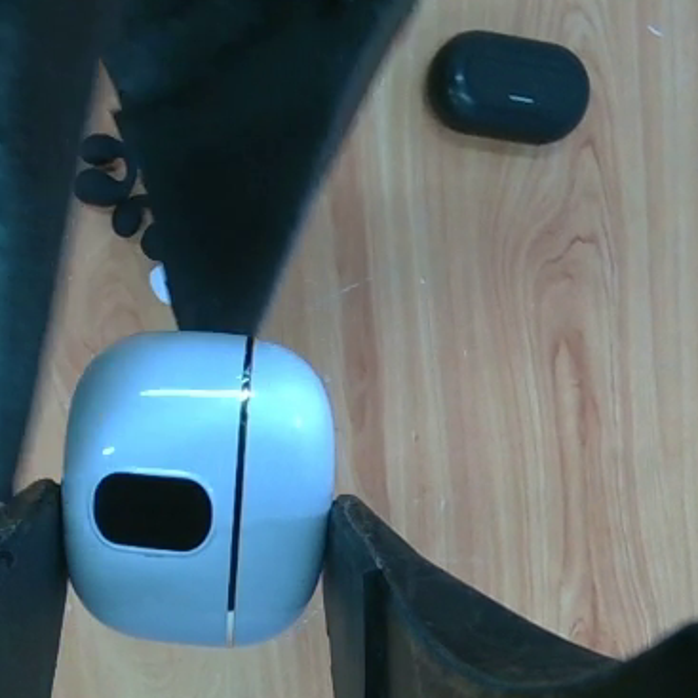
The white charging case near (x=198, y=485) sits 0.12m from the camera.
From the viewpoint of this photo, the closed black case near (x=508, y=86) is 0.31m away.
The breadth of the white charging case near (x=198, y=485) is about 0.04m.
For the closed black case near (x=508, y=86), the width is 0.04m.
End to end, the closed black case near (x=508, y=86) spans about 0.07m.
